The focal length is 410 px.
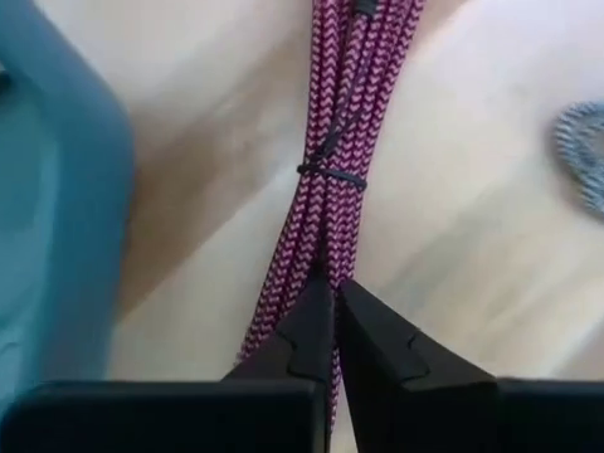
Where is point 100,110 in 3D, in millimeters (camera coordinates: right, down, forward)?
(-59, -34, 118)

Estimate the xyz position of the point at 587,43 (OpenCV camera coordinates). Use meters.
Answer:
(0.080, -0.051, 0.114)

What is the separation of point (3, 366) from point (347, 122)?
0.121 m

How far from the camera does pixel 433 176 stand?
4.57 inches

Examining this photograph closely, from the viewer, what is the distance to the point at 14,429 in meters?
0.036

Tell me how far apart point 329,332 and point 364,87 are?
0.068 metres

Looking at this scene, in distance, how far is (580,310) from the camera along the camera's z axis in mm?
115

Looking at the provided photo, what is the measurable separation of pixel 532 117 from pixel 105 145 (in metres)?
0.123

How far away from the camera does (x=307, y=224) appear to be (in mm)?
111

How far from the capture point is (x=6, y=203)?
11.7cm

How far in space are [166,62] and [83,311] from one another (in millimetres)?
77

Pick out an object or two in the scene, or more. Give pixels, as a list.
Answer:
- magenta braided cable [336, 150]

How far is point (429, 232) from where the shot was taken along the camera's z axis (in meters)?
0.116

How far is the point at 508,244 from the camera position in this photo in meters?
0.115

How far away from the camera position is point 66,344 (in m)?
0.115
